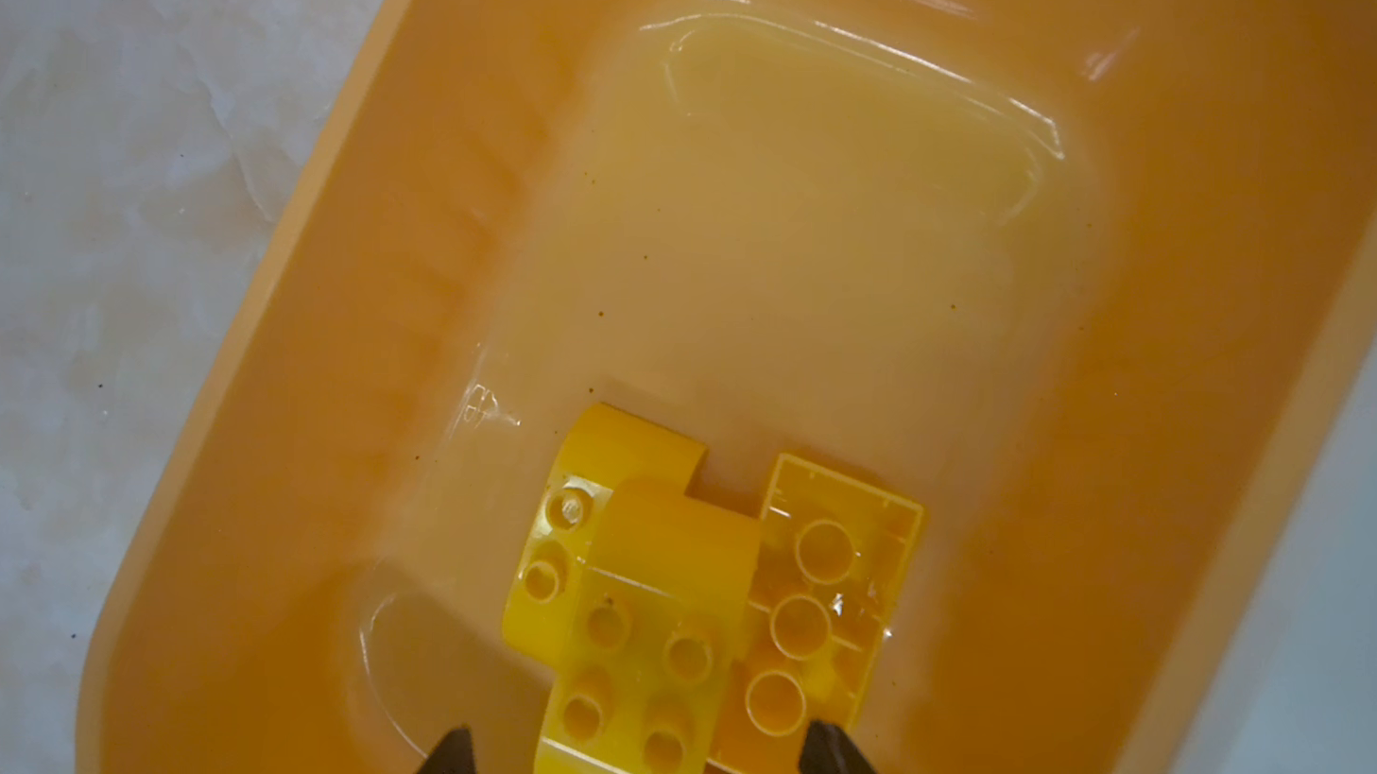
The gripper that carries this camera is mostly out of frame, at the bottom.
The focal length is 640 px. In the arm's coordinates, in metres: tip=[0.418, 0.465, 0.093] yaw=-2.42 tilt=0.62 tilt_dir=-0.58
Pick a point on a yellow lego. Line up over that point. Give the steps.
Yellow lego: at (702, 621)
Where the gripper would land: (657, 705)
Error right in the image ≈ 0.009 m
Error up in the image ≈ 0.015 m
Image right, in the arm's axes = (cos(yaw), sin(yaw)) = (cos(-2.42), sin(-2.42)) = (-0.751, -0.661)
Image up, in the arm's axes = (-sin(yaw), cos(yaw)) = (0.661, -0.751)
Move = error right · image right + error up · image up = 0.009 · (-0.751, -0.661) + 0.015 · (0.661, -0.751) = (0.003, -0.017) m
Target = tip + move = (0.418, 0.465) + (0.003, -0.017) = (0.421, 0.448) m
Length of the move = √(0.003² + (-0.017)²) = 0.017 m
Lined up before the move (within 0.02 m)? 0.017 < 0.02, so yes
